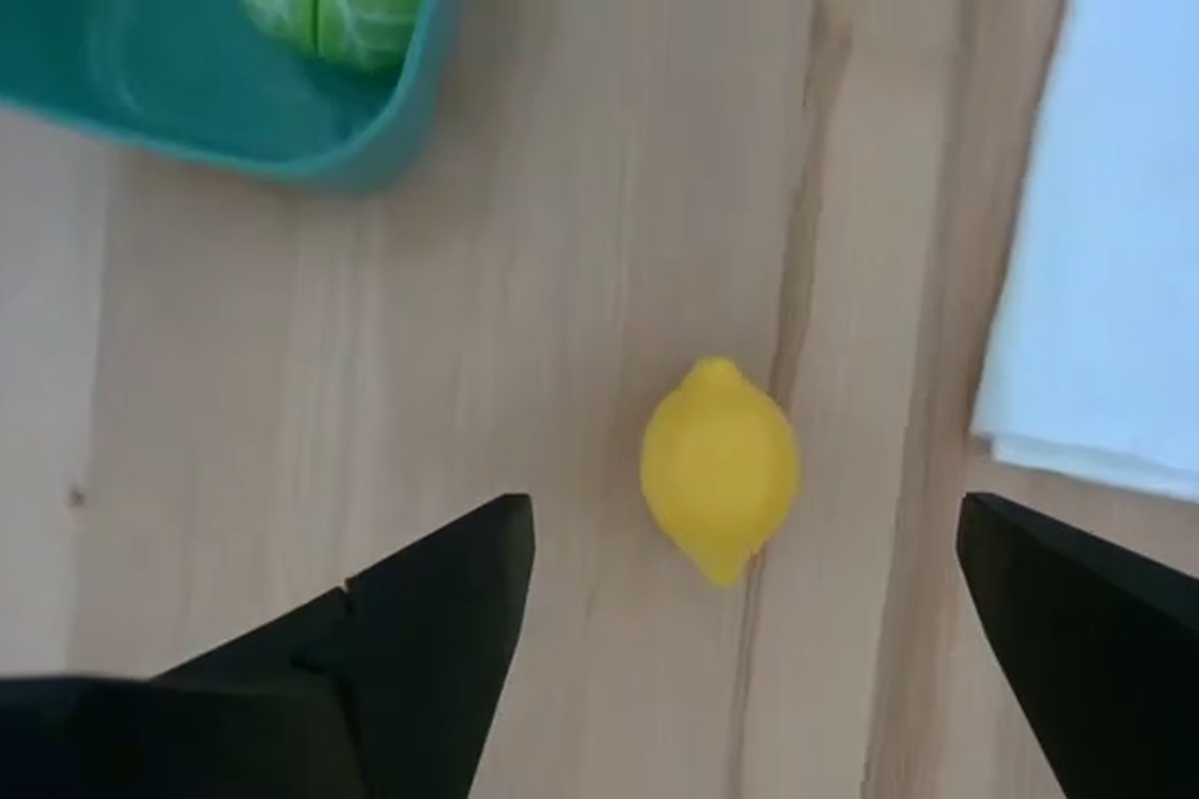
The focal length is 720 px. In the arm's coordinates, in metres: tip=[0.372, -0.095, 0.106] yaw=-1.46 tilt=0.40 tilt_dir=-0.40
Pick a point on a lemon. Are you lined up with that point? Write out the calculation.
Lemon: pixel (718, 469)
Spot straight below the gripper: (667, 479)
Error right in the picture ≈ 0.011 m
Error up in the picture ≈ 0.003 m
Picture right, in the arm's axes = (cos(yaw), sin(yaw)) = (cos(-1.46), sin(-1.46)) = (0.111, -0.994)
Picture up, in the arm's axes = (-sin(yaw), cos(yaw)) = (0.994, 0.111)
Move = error right × picture right + error up × picture up = 0.011 × (0.111, -0.994) + 0.003 × (0.994, 0.111) = (0.004, -0.011) m
Target = tip + move = (0.372, -0.095) + (0.004, -0.011) = (0.376, -0.106) m
Length of the move = √(0.004² + (-0.011)²) = 0.012 m
Lined up (within 0.02 m)? 0.012 < 0.02, so yes
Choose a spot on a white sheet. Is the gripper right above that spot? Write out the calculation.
White sheet: pixel (1182, 245)
Spot straight below the gripper: (667, 479)
Error right in the picture ≈ 0.175 m
Error up in the picture ≈ 0.071 m
Picture right, in the arm's axes = (cos(yaw), sin(yaw)) = (cos(-1.46), sin(-1.46)) = (0.111, -0.994)
Picture up, in the arm's axes = (-sin(yaw), cos(yaw)) = (0.994, 0.111)
Move = error right × picture right + error up × picture up = 0.175 × (0.111, -0.994) + 0.071 × (0.994, 0.111) = (0.090, -0.166) m
Target = tip + move = (0.372, -0.095) + (0.090, -0.166) = (0.462, -0.261) m
Length of the move = √(0.090² + (-0.166)²) = 0.189 m
Lined up (within 0.02 m)? 0.189 ≥ 0.02, so no
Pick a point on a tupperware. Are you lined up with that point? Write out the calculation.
Tupperware: pixel (216, 100)
Spot straight below the gripper: (667, 479)
Error right in the picture ≈ -0.118 m
Error up in the picture ≈ 0.100 m
Picture right, in the arm's axes = (cos(yaw), sin(yaw)) = (cos(-1.46), sin(-1.46)) = (0.111, -0.994)
Picture up, in the arm's axes = (-sin(yaw), cos(yaw)) = (0.994, 0.111)
Move = error right × picture right + error up × picture up = -0.118 × (0.111, -0.994) + 0.100 × (0.994, 0.111) = (0.086, 0.128) m
Target = tip + move = (0.372, -0.095) + (0.086, 0.128) = (0.458, 0.033) m
Length of the move = √(0.086² + 0.128²) = 0.154 m
Lined up (within 0.02 m)? 0.154 ≥ 0.02, so no
